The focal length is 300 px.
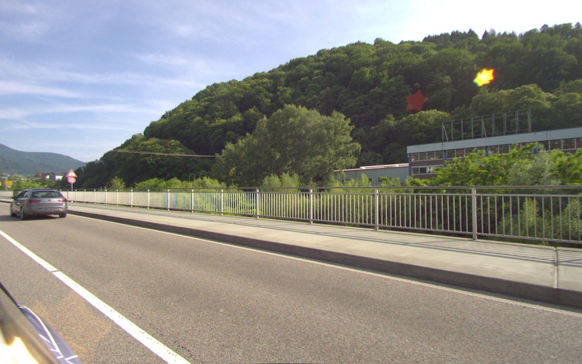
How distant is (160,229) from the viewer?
1057 centimetres

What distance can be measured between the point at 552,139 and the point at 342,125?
4408 cm

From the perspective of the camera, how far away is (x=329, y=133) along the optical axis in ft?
250

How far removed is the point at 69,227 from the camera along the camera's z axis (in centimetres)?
1192

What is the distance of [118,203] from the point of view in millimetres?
20934

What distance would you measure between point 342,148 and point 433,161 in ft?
92.9

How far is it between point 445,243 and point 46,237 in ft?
96.6

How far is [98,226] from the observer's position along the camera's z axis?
11.9m

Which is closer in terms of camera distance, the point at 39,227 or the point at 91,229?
the point at 91,229

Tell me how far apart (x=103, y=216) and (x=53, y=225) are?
2.16 metres

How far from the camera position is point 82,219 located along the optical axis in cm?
1487

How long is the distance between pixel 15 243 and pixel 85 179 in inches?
970

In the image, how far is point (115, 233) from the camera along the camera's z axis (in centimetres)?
1010

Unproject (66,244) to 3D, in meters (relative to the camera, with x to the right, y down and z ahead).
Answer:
(-5.92, 1.65, 8.15)

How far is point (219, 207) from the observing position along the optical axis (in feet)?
43.3

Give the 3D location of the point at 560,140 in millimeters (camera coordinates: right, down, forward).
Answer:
(40896, -5866, 45110)

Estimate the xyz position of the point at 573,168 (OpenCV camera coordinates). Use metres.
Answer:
(24.29, -1.03, 25.57)

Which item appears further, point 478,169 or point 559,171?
point 478,169

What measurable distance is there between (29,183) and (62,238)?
156ft

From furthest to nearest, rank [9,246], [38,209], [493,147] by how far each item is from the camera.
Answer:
1. [493,147]
2. [38,209]
3. [9,246]

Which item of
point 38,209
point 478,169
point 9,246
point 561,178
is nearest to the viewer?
point 9,246

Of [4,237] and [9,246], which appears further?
[4,237]

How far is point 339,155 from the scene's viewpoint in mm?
77855
